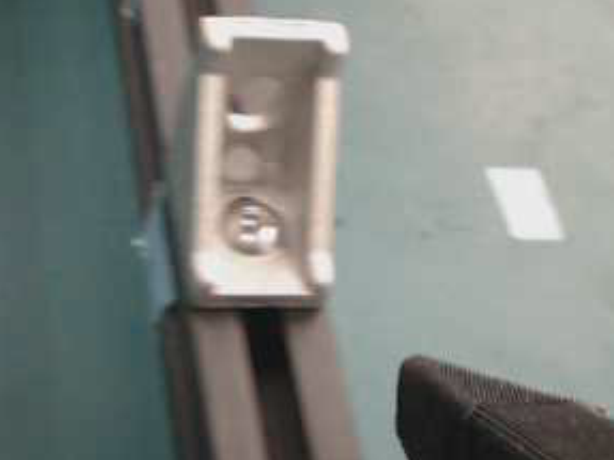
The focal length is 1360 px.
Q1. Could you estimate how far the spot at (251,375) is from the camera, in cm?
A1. 18.0 cm

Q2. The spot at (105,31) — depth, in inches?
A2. 10.5 in

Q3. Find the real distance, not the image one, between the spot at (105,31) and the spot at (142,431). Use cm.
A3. 9.2 cm

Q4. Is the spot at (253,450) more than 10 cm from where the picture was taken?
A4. yes

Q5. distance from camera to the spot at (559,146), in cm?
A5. 27.8 cm

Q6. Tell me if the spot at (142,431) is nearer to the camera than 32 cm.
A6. yes

